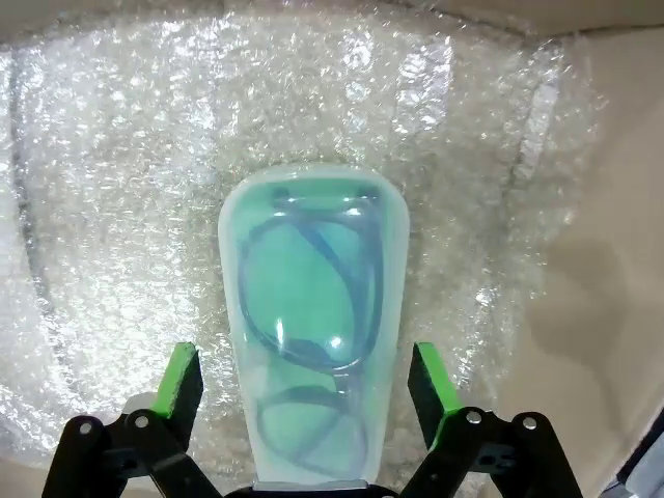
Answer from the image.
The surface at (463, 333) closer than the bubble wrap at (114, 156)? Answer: No
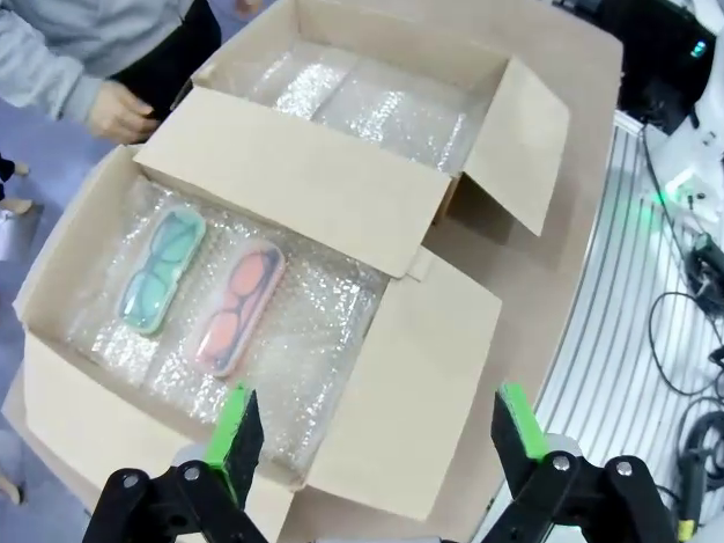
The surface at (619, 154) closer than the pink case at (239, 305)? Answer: No
